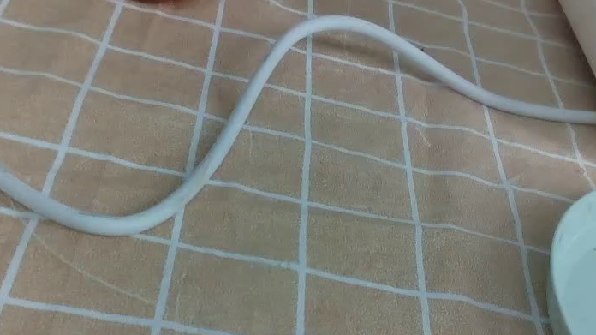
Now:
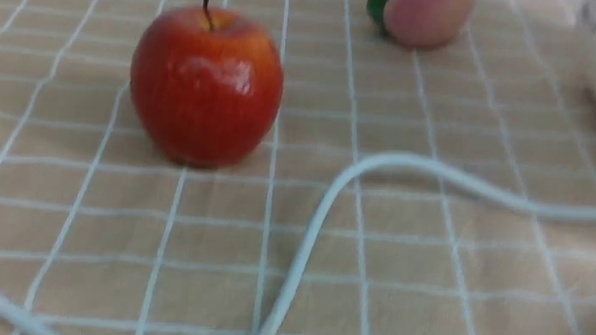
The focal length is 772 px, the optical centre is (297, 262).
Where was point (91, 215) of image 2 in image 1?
[13, 27]
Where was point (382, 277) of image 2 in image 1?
[327, 139]
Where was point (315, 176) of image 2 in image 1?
[265, 29]
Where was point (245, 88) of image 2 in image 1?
out of view
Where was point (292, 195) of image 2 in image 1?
[238, 44]
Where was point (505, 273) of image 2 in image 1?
[452, 154]
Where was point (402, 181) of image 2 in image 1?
[358, 50]
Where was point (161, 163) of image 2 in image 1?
out of view
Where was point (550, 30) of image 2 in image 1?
out of view
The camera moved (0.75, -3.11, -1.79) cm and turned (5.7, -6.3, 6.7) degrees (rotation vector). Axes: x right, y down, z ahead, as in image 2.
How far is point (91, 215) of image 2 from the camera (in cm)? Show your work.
Same point in image 1: (13, 27)
Lens distortion: small
Without the rotation = (13, 27) rotated by (-5.7, 6.3, -6.7) degrees = (92, 143)
Shift in y = 143 - 215 = -72 px
Pixels from centre = 143 - 262 = -119 px
Depth = (focal length * move down - pixels from centre * move ahead) / shift = (772 * (-3.11) - (-119) * (-1.79)) / (-72) = (-2400.92 - 213.01) / (-72) = -2613.93 / (-72) = 36.3 cm
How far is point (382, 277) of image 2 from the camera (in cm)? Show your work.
Same point in image 1: (327, 139)
Lens distortion: small
Without the rotation = (327, 139) rotated by (-5.7, 6.3, -6.7) degrees = (402, 208)
Shift in y = 208 - 277 = -69 px
Pixels from centre = 208 - 262 = -54 px
Depth = (focal length * move down - pixels from centre * move ahead) / shift = (772 * (-3.11) - (-54) * (-1.79)) / (-69) = (-2400.92 - 96.66) / (-69) = -2497.58 / (-69) = 36.2 cm
